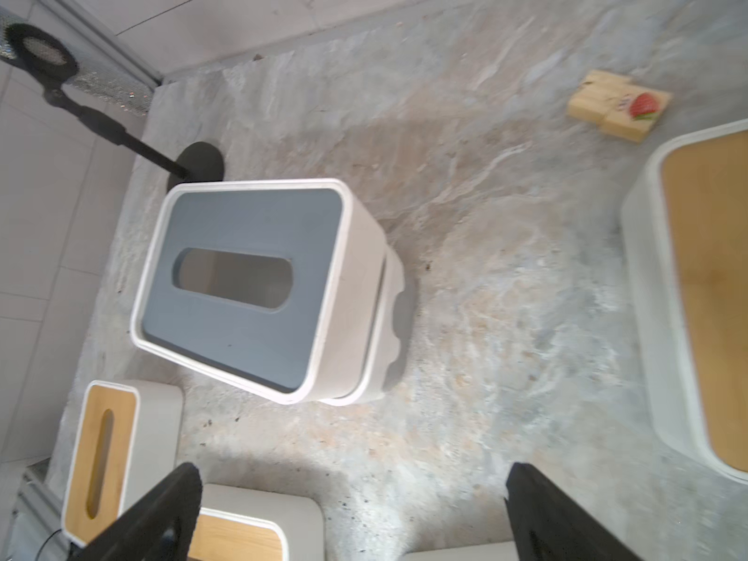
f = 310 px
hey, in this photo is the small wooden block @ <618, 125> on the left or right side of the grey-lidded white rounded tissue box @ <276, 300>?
right
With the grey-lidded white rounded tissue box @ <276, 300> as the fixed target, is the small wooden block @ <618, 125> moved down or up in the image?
down
